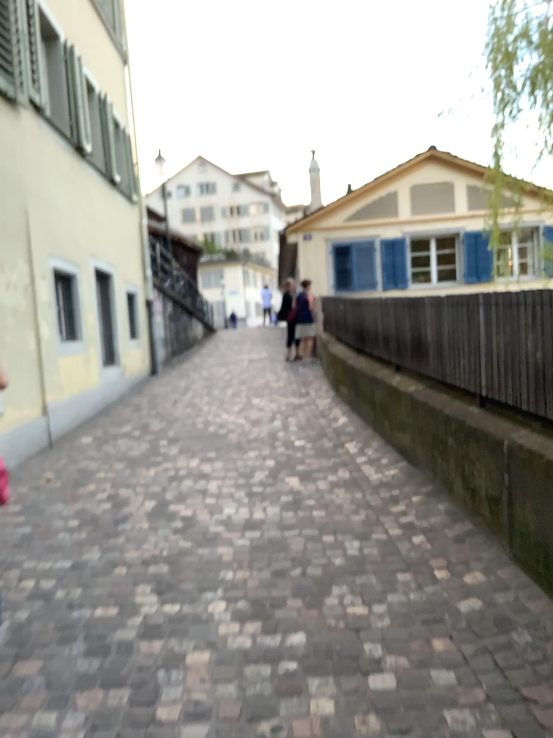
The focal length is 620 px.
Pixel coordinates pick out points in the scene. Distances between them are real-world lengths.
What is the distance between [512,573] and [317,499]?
1.46m

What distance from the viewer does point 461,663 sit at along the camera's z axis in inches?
91.2

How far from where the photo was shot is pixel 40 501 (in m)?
4.16

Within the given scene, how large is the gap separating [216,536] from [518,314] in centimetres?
201

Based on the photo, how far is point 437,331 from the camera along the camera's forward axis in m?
4.26

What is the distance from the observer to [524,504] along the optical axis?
2949 millimetres

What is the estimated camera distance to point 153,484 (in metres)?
4.49

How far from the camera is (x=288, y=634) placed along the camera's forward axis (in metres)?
2.53

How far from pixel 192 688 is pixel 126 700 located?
0.75 feet

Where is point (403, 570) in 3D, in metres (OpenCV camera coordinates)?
(0.63, 1.03, 3.06)

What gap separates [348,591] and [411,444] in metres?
2.05

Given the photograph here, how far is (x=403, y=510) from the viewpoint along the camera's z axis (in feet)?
12.6

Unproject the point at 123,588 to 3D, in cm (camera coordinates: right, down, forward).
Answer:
(-72, 108, 296)

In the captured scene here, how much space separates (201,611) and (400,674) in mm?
905

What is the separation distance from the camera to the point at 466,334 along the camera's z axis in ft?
12.3

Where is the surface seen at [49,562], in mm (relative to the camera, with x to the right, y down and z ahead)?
(-1179, 1047, 3252)

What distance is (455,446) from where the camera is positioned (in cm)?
379

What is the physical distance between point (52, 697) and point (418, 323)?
3.48m
